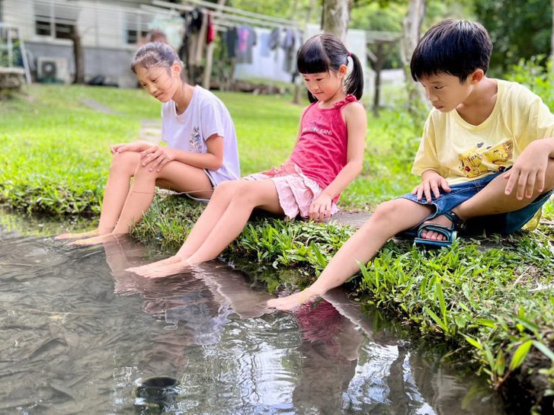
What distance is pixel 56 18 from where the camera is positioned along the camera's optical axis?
57.1 ft

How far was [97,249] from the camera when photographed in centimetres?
314

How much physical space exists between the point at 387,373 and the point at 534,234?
1393 mm

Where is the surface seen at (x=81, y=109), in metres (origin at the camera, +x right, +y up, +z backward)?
(-3.88, 1.96, -11.39)

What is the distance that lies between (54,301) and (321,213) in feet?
4.56

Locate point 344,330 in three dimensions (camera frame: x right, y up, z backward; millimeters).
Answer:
(255, -464, -2169)

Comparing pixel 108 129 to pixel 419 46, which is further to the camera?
pixel 108 129

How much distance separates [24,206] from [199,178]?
1551mm

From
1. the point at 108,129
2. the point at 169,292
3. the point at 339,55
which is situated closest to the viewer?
the point at 169,292

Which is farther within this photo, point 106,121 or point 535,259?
point 106,121

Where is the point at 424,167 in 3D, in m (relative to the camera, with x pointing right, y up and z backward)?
(0.71, 0.19, -2.79)

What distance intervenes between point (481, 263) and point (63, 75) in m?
16.8

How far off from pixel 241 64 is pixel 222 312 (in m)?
18.6

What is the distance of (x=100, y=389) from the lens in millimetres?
1694

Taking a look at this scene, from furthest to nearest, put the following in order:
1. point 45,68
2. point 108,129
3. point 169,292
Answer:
point 45,68, point 108,129, point 169,292

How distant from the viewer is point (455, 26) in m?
2.29

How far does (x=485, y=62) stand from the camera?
2344mm

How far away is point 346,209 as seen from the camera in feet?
12.2

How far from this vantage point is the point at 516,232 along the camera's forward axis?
282 centimetres

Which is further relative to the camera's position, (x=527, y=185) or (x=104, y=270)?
(x=104, y=270)

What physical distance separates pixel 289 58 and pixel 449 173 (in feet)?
49.9

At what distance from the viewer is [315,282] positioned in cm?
245

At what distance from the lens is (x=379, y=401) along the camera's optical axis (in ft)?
5.46
